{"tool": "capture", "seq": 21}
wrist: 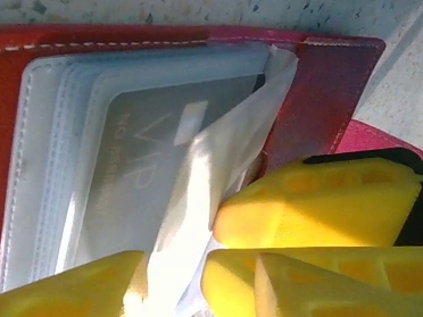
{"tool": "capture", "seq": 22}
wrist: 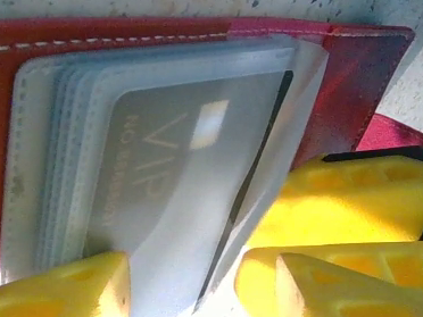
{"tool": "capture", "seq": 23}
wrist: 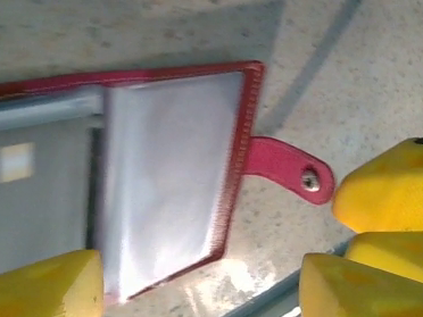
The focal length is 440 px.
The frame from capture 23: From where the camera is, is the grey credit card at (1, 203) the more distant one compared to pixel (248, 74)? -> no
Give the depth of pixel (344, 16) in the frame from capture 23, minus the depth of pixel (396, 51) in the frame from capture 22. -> 2.3 inches
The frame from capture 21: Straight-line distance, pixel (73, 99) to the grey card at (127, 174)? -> 1.0 inches
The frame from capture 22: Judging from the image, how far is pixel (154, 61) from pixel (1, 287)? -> 1.8 inches
